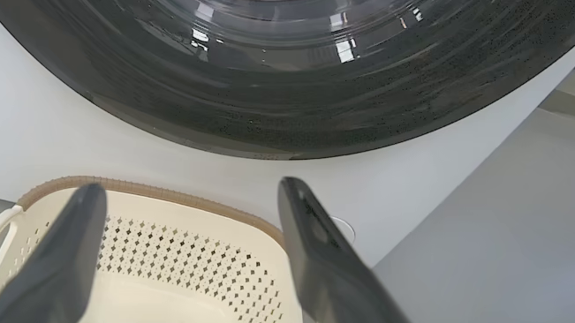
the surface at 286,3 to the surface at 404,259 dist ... 18 in
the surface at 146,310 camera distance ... 18 in
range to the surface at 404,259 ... 27 in
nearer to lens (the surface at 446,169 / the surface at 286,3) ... The surface at 286,3
